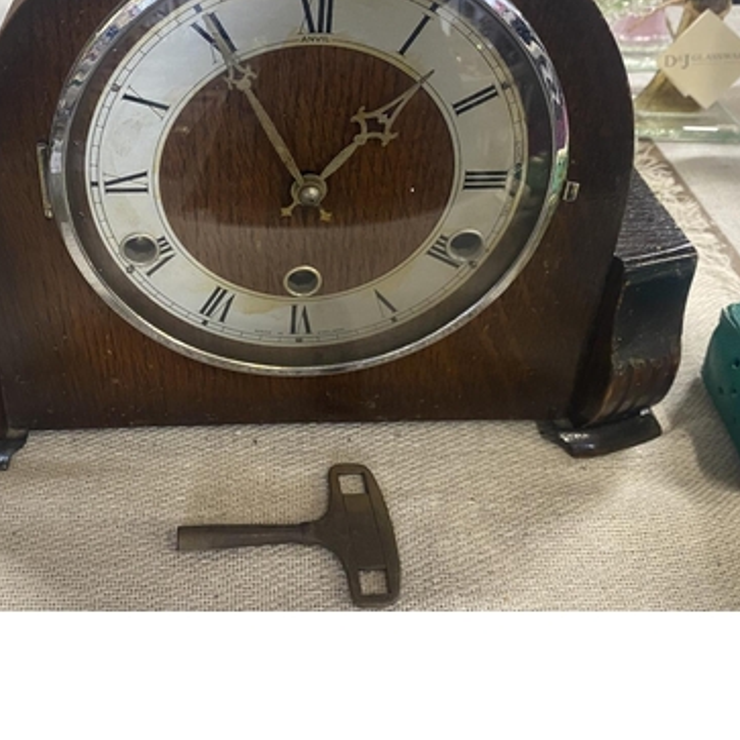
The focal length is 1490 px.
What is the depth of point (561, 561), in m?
0.509
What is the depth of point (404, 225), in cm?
50.0
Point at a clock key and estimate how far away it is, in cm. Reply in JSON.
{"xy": [333, 533], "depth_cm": 51.3}
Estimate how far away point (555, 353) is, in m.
0.534
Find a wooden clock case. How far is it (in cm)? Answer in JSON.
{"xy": [117, 376], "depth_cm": 53.2}
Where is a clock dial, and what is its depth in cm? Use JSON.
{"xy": [306, 153], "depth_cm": 48.3}
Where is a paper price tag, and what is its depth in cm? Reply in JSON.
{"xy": [706, 60], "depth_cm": 71.2}
